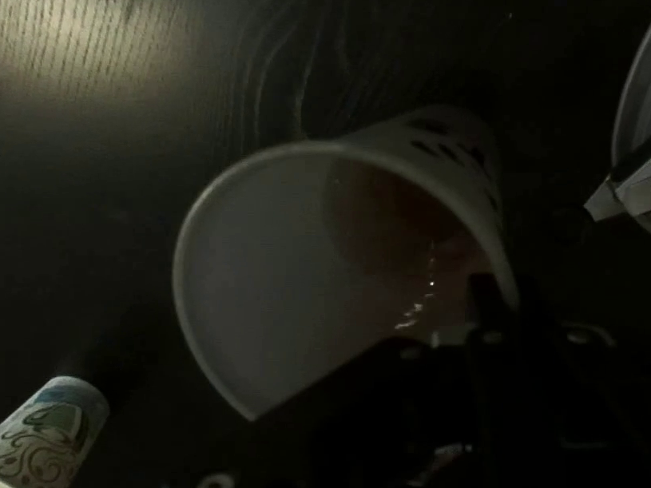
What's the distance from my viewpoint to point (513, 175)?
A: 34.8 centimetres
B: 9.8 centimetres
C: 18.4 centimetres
A
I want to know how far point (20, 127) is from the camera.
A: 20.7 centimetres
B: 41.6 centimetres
B
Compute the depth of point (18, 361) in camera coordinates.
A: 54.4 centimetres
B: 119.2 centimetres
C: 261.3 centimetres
A
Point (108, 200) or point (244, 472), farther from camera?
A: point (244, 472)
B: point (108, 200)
B
